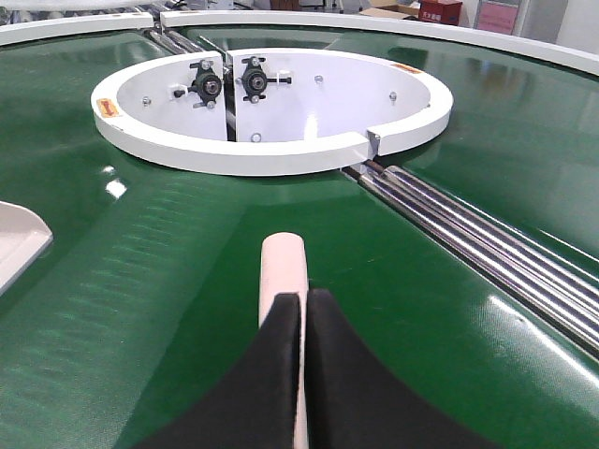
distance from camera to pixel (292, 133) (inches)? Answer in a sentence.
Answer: Looking through the camera, pixel (292, 133) is about 45.6 inches away.
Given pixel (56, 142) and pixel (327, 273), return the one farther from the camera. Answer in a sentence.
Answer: Of pixel (56, 142) and pixel (327, 273), the more remote from the camera is pixel (56, 142).
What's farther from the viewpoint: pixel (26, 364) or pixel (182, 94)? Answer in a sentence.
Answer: Seen from the camera, of pixel (26, 364) and pixel (182, 94) the further one is pixel (182, 94).
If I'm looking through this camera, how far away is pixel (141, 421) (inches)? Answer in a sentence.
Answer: The camera depth at pixel (141, 421) is 12.7 inches.
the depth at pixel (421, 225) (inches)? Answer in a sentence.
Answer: Measured from the camera, pixel (421, 225) is 21.6 inches away.
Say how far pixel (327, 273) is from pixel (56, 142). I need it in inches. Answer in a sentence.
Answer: The estimated distance from pixel (56, 142) to pixel (327, 273) is 19.2 inches.
